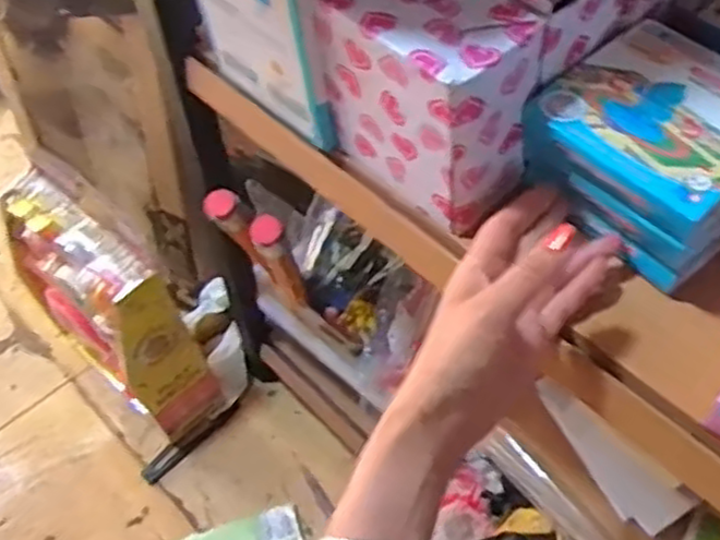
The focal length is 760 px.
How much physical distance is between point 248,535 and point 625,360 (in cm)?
65.2

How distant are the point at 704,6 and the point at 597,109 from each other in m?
0.154

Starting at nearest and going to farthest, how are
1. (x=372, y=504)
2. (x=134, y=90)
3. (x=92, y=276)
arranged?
1. (x=372, y=504)
2. (x=92, y=276)
3. (x=134, y=90)

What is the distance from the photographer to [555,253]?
380 millimetres

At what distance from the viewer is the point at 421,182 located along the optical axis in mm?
471

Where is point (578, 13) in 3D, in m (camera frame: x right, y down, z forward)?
(0.123, -0.145, 0.419)

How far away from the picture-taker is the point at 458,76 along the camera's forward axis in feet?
1.248

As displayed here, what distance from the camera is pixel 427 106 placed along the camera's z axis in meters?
0.409

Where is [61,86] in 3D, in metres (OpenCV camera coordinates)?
(-0.440, -0.272, 1.154)

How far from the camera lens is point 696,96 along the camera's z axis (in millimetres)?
424

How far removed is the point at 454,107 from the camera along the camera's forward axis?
1.282ft

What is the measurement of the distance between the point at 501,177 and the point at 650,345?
5.24 inches

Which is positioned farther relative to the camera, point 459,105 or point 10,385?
point 10,385

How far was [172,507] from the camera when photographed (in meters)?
0.958

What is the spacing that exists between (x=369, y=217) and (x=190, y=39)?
0.283 metres

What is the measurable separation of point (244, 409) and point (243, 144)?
358 millimetres

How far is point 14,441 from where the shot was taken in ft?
3.292

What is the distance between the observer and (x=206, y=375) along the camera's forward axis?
95.3 centimetres

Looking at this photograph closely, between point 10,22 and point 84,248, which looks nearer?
point 84,248

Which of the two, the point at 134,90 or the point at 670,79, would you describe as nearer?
the point at 670,79

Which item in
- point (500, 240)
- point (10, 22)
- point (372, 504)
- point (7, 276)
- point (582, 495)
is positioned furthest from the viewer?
point (7, 276)

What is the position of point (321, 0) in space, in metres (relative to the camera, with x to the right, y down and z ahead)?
(-0.022, -0.154, 0.434)

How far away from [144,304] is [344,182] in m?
0.241
